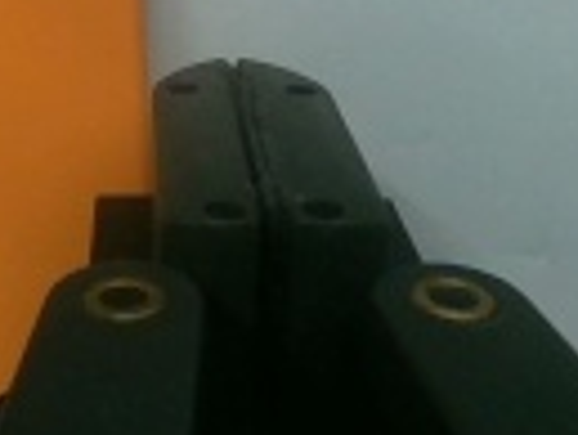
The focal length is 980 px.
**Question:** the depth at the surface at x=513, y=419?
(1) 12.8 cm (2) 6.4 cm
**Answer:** (2)

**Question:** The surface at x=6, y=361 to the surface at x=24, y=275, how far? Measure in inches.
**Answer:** 0.3 in.

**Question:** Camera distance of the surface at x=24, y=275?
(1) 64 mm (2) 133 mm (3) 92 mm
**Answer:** (3)

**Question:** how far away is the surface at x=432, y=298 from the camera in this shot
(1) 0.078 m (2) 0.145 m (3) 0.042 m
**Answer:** (1)

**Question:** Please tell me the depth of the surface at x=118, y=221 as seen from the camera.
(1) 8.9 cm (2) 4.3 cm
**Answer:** (1)

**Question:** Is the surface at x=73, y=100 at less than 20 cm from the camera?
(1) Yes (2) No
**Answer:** (1)

